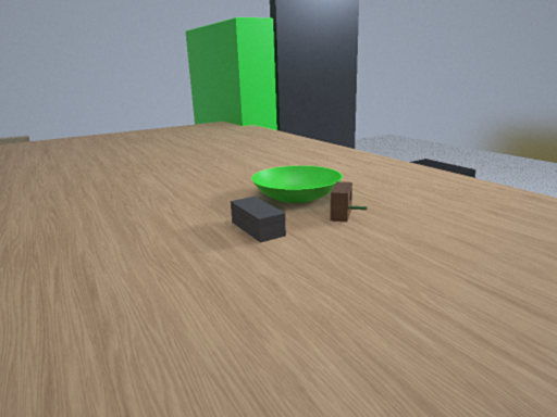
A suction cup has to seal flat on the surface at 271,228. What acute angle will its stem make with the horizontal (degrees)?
0°

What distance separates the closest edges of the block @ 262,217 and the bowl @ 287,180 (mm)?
44 mm

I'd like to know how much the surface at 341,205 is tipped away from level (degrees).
90°

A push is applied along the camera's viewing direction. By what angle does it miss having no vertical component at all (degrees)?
19°

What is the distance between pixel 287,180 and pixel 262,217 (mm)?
276 mm

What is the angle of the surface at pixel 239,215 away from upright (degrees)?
1°

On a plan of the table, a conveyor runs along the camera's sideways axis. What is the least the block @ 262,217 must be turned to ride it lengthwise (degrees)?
60°

